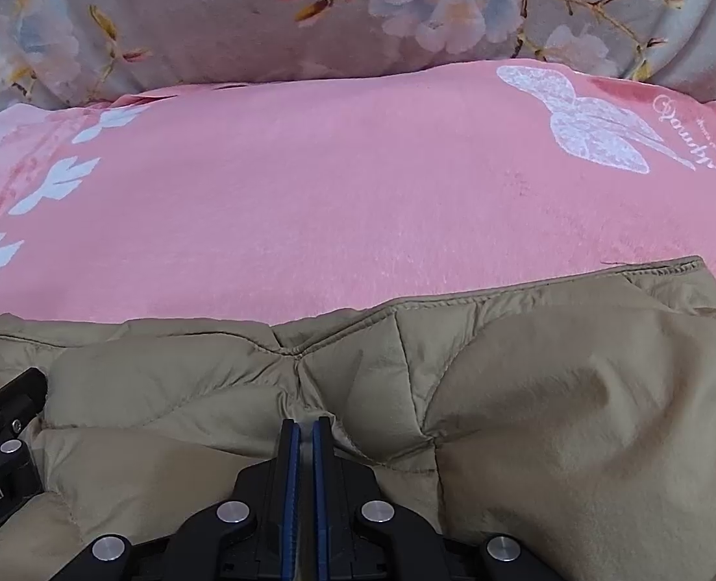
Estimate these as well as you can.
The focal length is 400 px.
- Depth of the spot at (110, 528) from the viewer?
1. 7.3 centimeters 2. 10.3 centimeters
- 1
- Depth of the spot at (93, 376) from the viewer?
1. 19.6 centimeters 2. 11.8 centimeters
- 2
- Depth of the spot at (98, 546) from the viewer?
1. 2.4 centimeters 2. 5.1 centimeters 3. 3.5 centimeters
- 2
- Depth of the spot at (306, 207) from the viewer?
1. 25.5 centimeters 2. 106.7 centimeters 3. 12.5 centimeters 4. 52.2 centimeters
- 1
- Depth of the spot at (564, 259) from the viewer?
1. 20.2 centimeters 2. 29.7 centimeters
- 1
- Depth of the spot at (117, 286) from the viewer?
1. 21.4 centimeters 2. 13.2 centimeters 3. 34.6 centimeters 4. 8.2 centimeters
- 1
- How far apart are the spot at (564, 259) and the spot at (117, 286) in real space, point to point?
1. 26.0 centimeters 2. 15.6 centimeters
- 1
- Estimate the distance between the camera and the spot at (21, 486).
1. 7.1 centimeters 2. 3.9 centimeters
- 1
